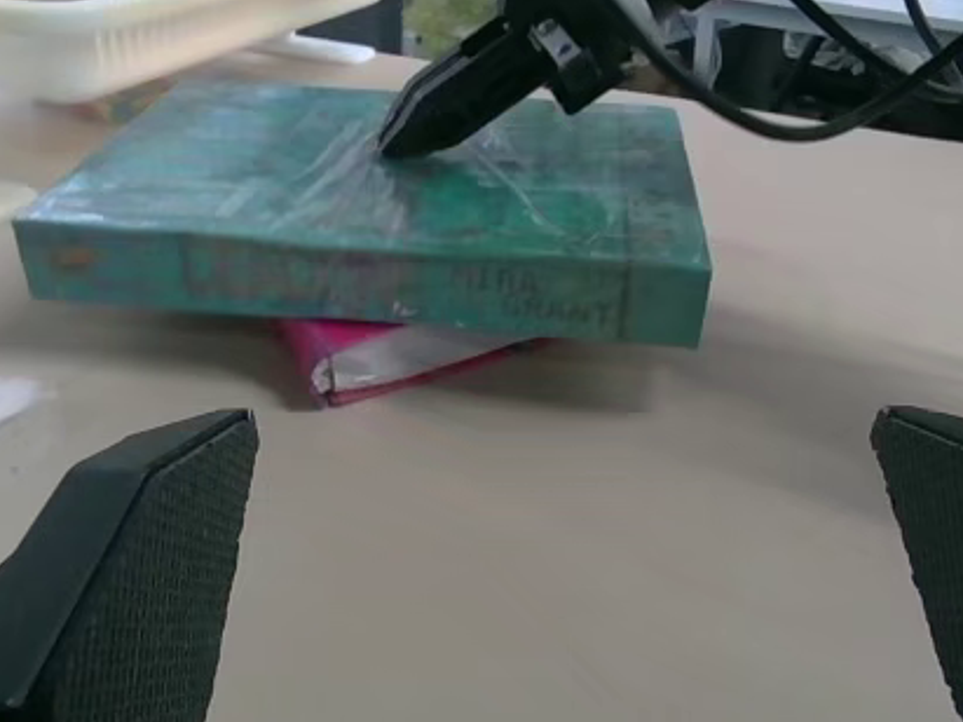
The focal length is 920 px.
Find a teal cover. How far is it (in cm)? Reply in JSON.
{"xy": [247, 200], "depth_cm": 32.8}
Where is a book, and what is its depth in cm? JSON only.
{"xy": [350, 362], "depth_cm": 31.0}
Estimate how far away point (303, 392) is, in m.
0.314
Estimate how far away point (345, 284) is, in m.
0.309
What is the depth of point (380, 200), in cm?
33.3
